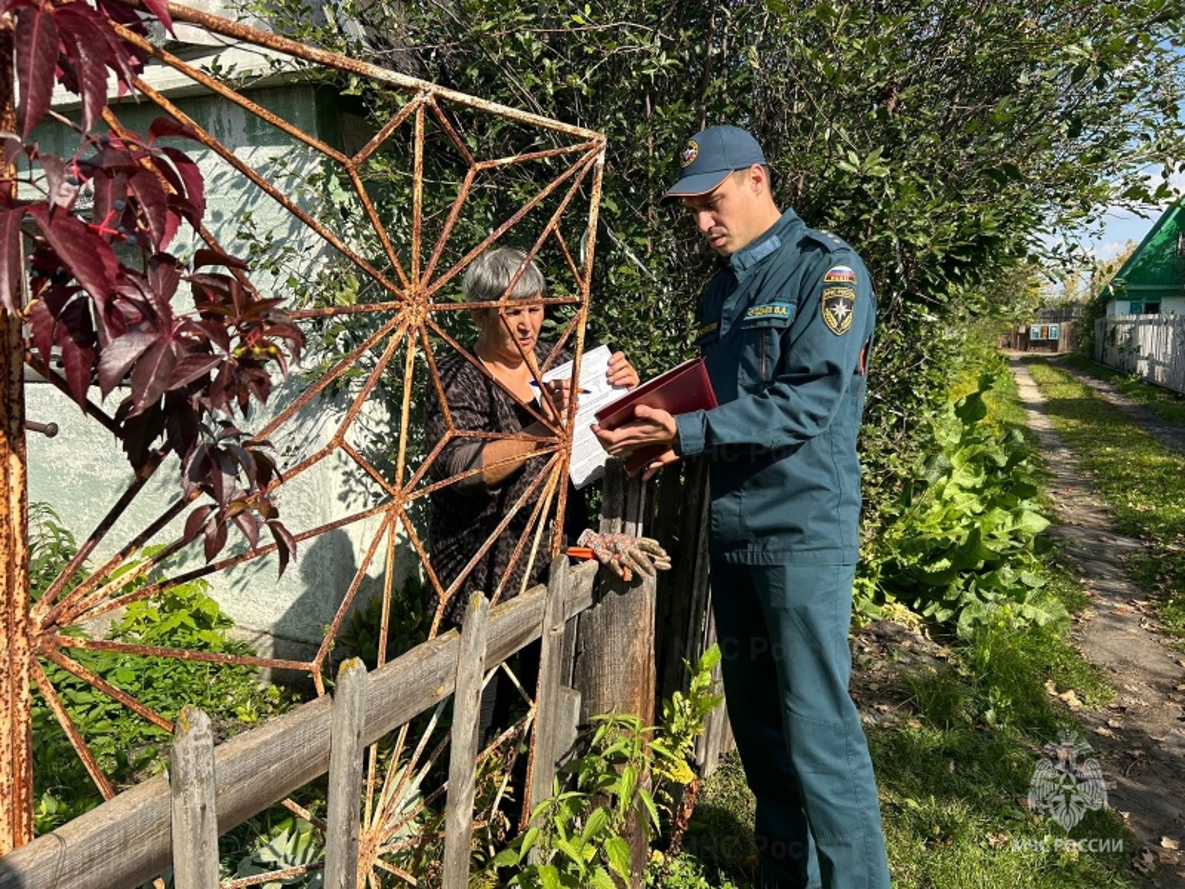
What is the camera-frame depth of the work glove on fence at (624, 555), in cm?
252.0
